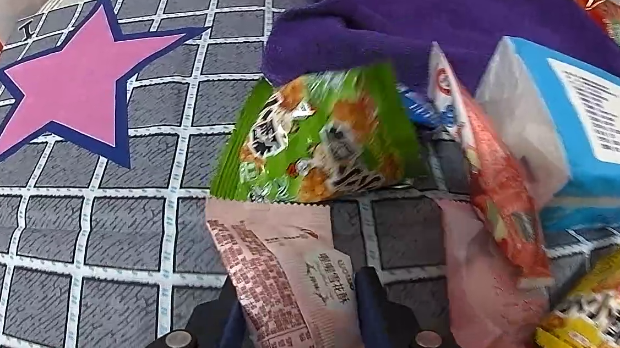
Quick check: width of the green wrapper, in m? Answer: Around 0.048 m, I'd say.
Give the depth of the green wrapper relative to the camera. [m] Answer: Approximately 0.119 m.
